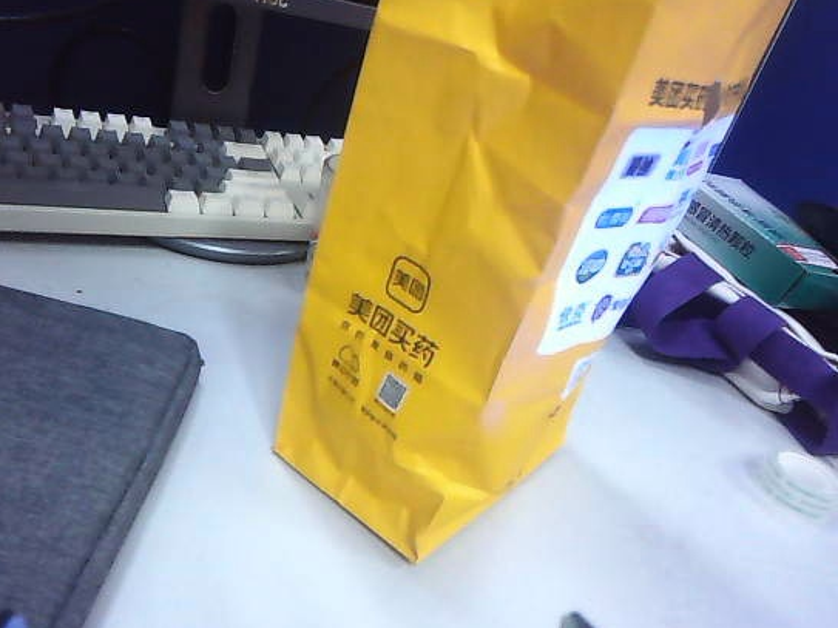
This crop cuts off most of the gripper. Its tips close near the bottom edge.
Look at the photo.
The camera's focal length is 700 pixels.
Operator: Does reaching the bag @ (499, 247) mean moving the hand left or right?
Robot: Right
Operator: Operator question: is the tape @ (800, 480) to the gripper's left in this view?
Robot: No
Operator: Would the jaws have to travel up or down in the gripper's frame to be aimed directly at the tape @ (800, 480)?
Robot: Down
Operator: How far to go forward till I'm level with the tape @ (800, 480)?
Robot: 27.2 cm
